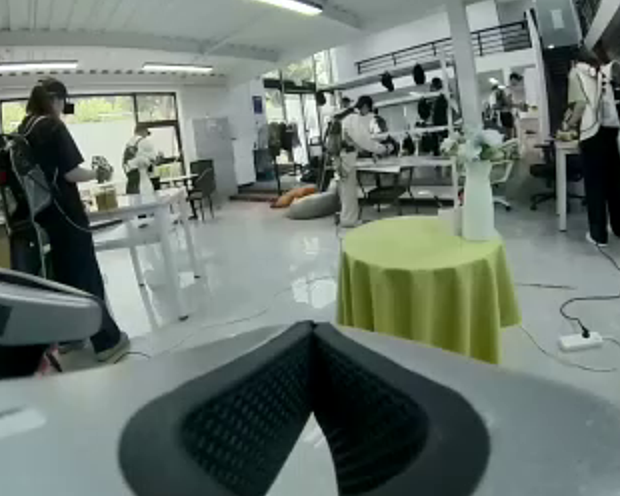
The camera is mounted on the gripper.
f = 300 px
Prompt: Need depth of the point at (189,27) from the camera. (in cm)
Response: 315.9 cm

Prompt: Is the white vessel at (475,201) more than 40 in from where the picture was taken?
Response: no

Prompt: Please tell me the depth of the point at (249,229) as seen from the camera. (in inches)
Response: 153.4 in

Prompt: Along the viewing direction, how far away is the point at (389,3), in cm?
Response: 311.0 cm

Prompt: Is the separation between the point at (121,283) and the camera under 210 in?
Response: yes

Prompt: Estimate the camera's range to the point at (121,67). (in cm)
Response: 413.1 cm

